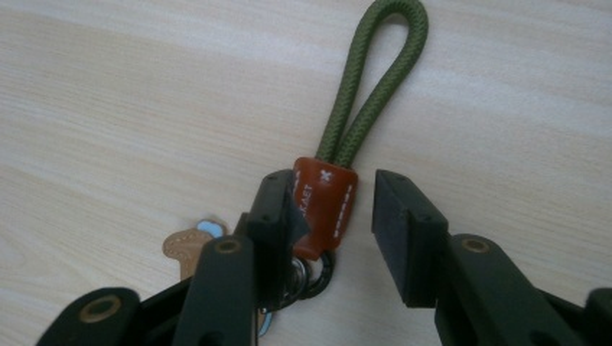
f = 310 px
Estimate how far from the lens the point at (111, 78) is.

0.152 m

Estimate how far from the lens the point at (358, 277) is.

0.132 m

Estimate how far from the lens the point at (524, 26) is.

0.113 m

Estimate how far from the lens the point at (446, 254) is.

0.069 m

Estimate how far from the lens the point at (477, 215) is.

0.121 m

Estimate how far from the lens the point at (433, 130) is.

0.122 m

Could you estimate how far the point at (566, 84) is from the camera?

0.111 m

